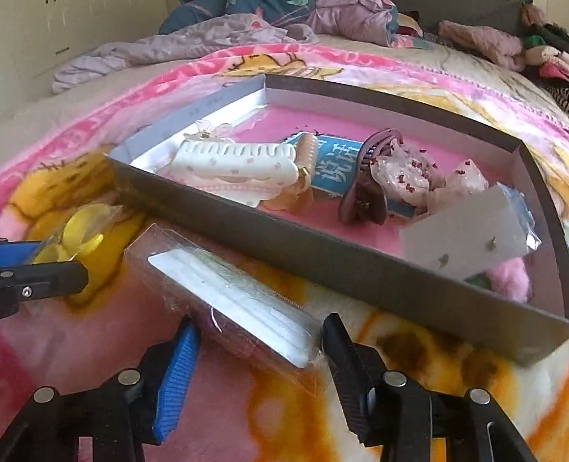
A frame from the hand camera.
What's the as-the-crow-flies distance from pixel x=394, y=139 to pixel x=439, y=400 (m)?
Roughly 0.192m.
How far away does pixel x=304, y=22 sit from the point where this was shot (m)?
Roughly 1.041m.
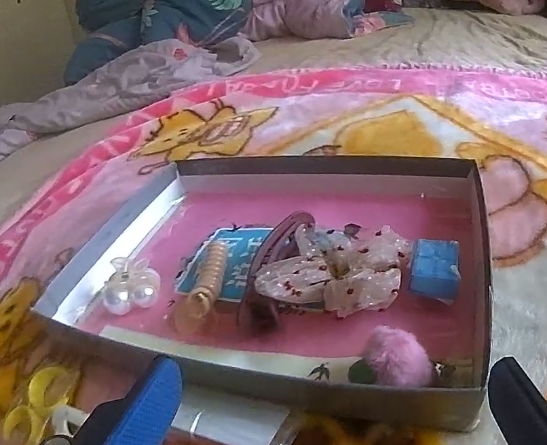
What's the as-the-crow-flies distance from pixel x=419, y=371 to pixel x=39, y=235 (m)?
Roughly 0.446m.
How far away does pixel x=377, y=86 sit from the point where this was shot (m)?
Roughly 0.632m.
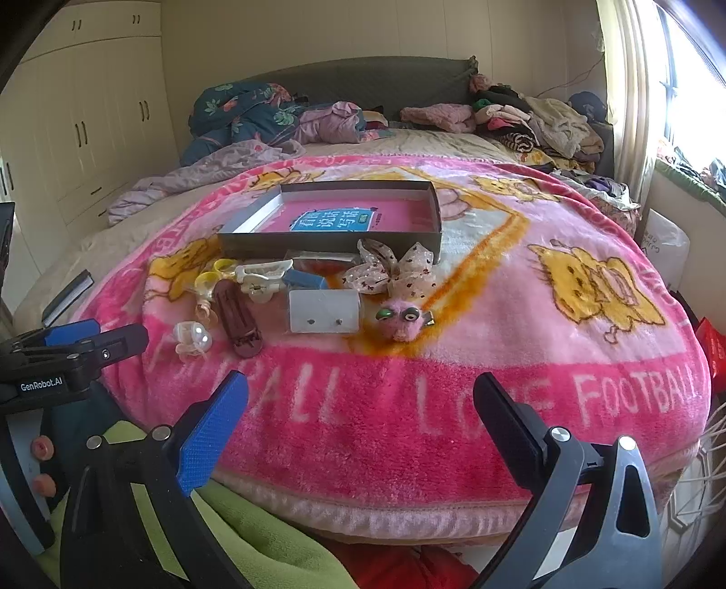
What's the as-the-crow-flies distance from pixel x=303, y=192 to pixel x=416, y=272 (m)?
Roughly 0.349m.
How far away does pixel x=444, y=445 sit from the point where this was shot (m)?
Roughly 0.176m.
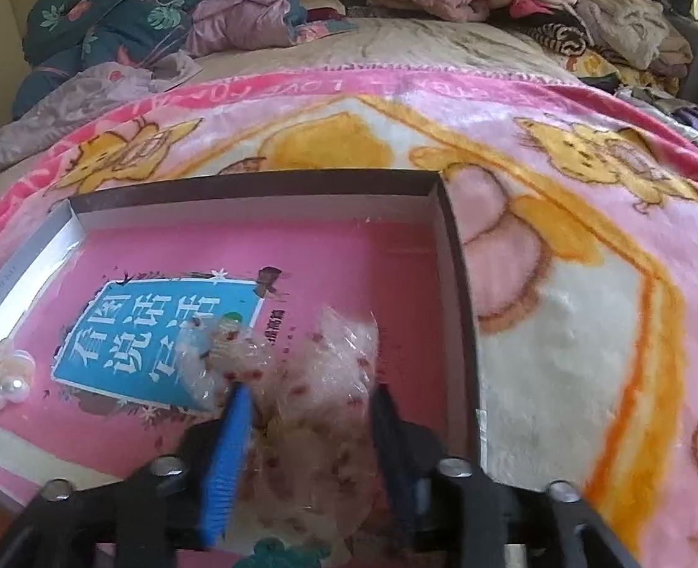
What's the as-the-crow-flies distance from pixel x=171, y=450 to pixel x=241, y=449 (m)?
Roughly 0.075m.
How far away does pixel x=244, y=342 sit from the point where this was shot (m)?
Roughly 0.151m.
